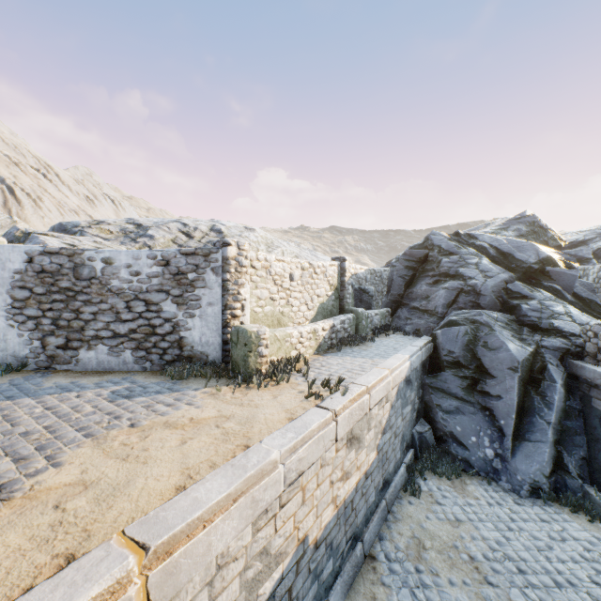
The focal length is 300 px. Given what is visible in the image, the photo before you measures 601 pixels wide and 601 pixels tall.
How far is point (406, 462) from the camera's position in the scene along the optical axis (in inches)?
341

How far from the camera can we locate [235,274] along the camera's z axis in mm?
7254

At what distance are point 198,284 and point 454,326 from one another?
8750mm

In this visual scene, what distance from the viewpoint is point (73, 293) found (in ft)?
23.6

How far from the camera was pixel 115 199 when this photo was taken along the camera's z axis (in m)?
70.2

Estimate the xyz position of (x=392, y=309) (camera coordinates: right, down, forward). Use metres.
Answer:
(4.61, 0.44, 14.97)

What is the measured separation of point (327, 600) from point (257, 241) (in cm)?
1569

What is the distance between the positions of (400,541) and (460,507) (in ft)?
6.78

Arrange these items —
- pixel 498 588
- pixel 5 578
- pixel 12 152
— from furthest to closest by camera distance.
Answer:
pixel 12 152 > pixel 498 588 > pixel 5 578

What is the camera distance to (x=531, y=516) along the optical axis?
716cm

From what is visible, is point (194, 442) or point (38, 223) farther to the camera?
point (38, 223)

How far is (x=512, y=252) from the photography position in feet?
40.2

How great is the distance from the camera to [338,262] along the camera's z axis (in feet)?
39.4

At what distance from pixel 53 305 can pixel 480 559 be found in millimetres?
10873

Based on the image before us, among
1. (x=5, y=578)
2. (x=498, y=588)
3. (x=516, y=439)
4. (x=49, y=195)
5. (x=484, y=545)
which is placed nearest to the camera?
(x=5, y=578)

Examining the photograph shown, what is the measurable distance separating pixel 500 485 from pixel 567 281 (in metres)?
7.46

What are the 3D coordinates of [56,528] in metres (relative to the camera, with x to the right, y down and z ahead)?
(-2.19, 2.05, 2.70)

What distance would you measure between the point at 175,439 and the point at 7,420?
9.53 ft

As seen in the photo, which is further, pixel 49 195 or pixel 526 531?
pixel 49 195

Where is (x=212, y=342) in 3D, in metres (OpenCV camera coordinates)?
(-2.13, 1.02, 7.30)

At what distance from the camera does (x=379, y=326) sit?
13109 mm

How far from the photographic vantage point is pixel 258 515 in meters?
3.34

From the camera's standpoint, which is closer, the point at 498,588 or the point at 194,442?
the point at 194,442
